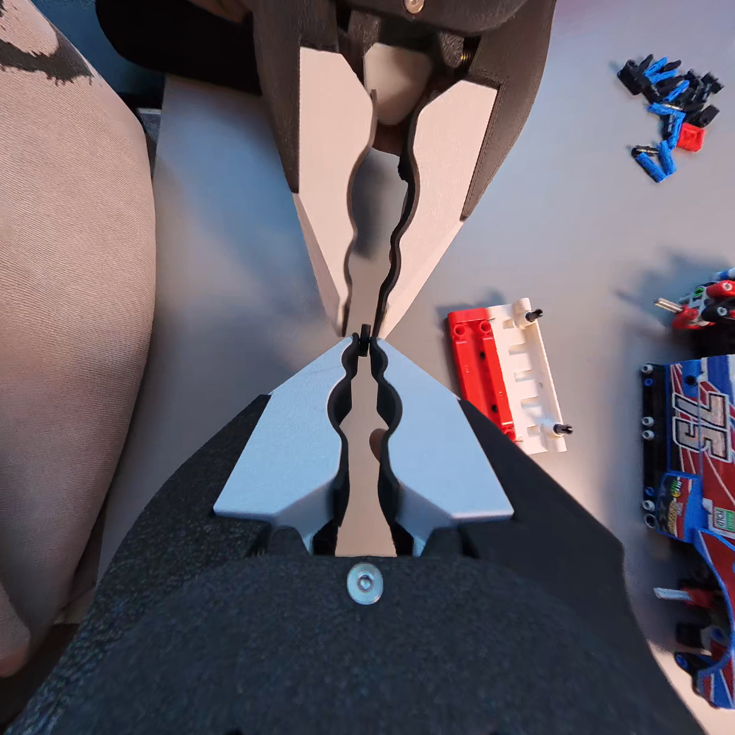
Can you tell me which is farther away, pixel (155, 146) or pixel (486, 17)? Pixel (155, 146).
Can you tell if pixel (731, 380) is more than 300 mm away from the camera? No.
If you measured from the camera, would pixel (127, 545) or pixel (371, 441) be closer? Pixel (127, 545).
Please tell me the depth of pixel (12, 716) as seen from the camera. 147 mm.
